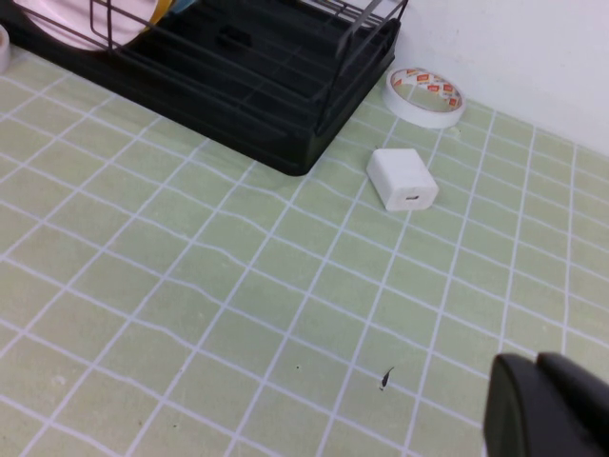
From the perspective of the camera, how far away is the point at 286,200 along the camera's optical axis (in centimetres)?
48.8

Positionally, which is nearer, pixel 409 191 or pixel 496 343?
pixel 496 343

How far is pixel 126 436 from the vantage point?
32.6 centimetres

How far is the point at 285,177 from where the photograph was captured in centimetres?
50.7

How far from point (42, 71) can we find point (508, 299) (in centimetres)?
45.5

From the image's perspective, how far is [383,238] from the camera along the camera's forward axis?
0.484m

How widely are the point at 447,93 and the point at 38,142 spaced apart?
0.433 meters

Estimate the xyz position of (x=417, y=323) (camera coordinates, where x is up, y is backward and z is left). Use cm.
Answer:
(-6.1, -43.0, -8.5)

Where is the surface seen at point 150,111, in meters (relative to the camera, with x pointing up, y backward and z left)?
(0.117, -0.526, 0.138)

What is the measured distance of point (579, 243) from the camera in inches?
21.43

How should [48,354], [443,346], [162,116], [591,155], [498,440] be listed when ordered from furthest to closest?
[591,155] → [162,116] → [443,346] → [48,354] → [498,440]

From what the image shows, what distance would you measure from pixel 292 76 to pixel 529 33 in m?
0.271

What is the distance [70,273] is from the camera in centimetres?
39.0

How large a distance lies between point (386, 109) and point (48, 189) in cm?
35.4

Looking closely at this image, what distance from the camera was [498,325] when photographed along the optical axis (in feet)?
1.470

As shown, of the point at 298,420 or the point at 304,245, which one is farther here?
the point at 304,245

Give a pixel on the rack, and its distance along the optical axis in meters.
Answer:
[266,85], 0.566 meters

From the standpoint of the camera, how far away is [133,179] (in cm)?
46.3
